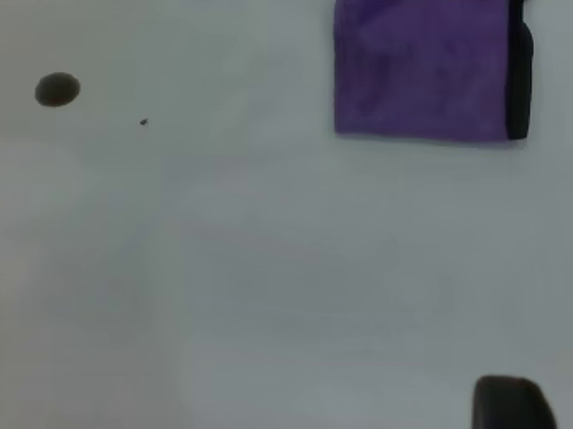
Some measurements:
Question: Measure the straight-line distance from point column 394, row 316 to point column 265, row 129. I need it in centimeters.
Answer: Around 14cm.

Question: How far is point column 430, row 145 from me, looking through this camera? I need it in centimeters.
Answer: Around 56cm.

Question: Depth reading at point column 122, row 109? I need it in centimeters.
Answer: Around 59cm.

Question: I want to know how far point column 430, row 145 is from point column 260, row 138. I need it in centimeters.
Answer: Around 10cm.

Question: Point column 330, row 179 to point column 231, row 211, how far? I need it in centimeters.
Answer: Around 6cm.

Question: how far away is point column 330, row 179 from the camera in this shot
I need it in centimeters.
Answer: Around 56cm.

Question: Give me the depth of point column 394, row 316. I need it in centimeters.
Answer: Around 51cm.

